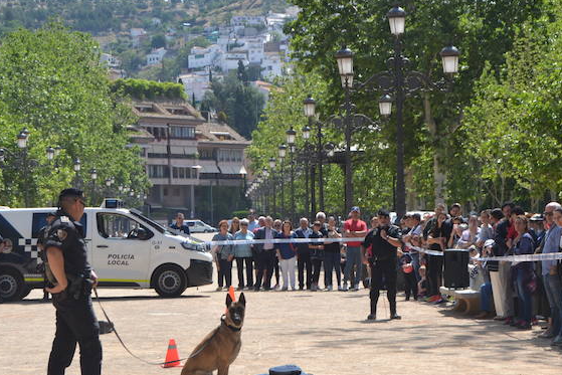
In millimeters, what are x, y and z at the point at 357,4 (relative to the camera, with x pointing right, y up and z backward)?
(3095, 7399, -48767)

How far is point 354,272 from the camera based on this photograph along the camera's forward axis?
3030cm

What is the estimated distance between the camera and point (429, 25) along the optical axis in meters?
47.8

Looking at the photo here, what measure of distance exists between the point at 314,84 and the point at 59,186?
16.9 metres

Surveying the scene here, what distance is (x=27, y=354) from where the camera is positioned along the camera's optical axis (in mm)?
15395

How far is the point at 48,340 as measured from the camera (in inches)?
682

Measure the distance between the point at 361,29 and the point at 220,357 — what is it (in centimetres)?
3767

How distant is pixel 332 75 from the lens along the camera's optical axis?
48.7 meters

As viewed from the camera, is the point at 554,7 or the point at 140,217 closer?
the point at 140,217

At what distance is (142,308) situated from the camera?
2429 centimetres

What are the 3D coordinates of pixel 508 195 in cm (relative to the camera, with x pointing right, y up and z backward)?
(1105, -39, -5811)

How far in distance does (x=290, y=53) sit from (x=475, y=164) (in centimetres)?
974

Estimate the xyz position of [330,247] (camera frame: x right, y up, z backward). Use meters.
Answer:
(1.25, -1.53, -30.47)

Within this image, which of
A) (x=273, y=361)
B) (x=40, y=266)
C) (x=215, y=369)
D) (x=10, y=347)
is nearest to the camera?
(x=215, y=369)

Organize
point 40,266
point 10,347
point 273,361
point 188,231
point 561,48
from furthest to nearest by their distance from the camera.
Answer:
point 561,48
point 188,231
point 40,266
point 10,347
point 273,361

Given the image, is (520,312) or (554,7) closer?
(520,312)

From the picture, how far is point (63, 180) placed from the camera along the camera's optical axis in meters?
73.2

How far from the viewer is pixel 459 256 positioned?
21288 millimetres

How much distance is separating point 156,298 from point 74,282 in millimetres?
18068

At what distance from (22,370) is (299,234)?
57.8 feet

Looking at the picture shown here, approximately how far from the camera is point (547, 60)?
43.3 meters

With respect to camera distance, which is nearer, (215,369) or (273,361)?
(215,369)

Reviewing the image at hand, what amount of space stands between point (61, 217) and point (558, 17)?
37.6 m
